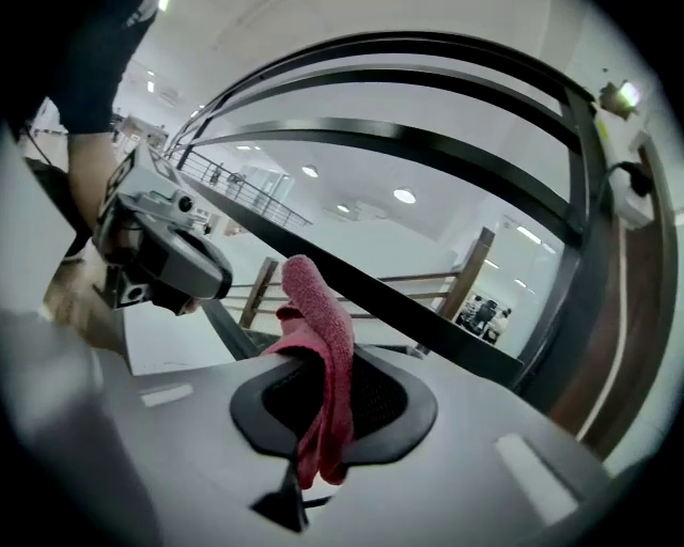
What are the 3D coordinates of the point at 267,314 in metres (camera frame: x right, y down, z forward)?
(-0.915, 0.591, 1.852)

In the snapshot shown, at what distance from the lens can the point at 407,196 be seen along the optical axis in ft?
10.21

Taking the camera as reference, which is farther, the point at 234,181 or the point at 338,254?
the point at 234,181

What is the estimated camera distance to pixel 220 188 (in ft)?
13.52

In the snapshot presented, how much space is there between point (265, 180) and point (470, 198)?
293.61 inches

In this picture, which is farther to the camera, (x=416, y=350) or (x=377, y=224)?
(x=377, y=224)

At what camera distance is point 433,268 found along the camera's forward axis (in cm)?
129.8

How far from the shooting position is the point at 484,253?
1.05 metres

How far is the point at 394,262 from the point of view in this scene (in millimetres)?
1431

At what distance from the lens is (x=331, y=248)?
1.70 meters

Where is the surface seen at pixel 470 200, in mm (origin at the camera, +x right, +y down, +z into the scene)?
(2034, -1052, 2029)

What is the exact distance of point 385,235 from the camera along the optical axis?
150.8 cm

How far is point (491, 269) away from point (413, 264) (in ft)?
16.10

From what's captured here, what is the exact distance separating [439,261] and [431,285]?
232 millimetres

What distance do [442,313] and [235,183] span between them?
20.311ft

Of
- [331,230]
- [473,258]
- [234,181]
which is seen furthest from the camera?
[234,181]

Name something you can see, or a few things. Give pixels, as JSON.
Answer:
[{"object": "black handrail", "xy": [450, 327]}]

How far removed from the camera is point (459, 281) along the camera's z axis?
3.690 feet
